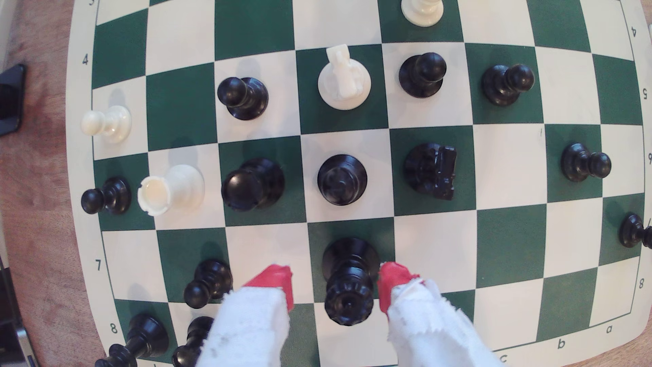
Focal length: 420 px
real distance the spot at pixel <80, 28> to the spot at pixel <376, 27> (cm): 16
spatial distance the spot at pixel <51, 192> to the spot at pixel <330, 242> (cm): 16
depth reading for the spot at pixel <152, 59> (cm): 17
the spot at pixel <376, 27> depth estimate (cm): 17
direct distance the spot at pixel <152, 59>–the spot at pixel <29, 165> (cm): 11
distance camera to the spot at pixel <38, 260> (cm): 19
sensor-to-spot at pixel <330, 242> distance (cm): 18
